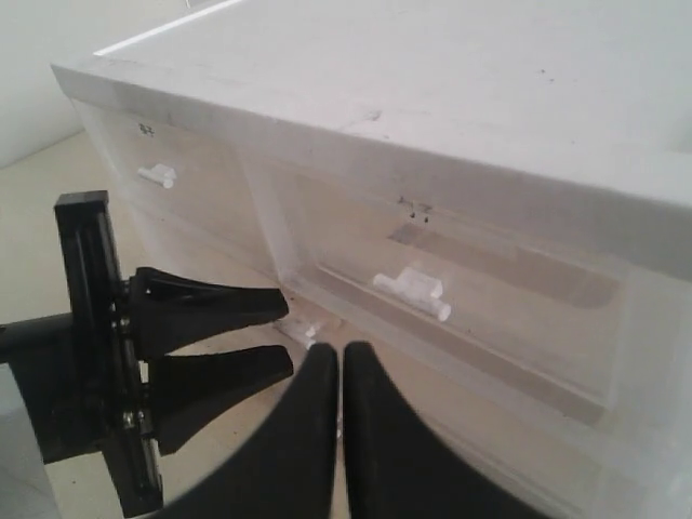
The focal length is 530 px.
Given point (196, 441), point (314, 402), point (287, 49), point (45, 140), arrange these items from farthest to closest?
point (45, 140), point (196, 441), point (287, 49), point (314, 402)

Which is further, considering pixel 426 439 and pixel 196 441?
pixel 196 441

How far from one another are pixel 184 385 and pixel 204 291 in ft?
0.138

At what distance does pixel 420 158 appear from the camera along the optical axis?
5.72 inches

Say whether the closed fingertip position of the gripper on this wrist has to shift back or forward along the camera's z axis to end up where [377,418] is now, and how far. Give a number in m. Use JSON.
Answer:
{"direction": "back", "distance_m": 0.036}

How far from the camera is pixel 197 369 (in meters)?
0.244

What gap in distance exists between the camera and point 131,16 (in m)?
0.908

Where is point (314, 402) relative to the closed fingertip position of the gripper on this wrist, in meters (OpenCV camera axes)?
(-0.004, -0.005, -0.032)

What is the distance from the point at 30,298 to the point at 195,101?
43.1cm

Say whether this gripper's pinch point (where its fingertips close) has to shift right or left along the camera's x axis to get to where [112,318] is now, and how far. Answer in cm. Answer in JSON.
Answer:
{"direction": "left", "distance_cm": 9.2}

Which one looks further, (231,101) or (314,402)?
(231,101)

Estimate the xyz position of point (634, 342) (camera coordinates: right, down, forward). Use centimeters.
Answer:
(7.8, 2.8, 14.5)

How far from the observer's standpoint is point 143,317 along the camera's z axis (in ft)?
0.712

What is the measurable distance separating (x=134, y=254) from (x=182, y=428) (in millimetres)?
380

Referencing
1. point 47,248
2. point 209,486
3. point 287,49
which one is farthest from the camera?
point 47,248

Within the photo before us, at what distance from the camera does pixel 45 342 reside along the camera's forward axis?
0.664 ft

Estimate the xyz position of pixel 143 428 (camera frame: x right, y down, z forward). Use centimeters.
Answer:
(-8.2, 7.8, 21.9)

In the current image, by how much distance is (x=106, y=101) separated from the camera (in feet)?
0.902

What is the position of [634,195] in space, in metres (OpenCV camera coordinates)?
(0.060, -0.009, 0.112)

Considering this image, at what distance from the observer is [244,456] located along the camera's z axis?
2.84 inches

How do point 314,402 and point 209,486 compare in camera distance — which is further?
point 314,402

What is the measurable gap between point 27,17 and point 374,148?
86.1 centimetres

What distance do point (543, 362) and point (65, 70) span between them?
11.08 inches

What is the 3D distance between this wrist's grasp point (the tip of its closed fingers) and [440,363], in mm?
93

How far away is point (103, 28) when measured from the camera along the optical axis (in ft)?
2.901

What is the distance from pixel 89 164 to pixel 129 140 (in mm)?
571

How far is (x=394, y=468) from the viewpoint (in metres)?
0.070
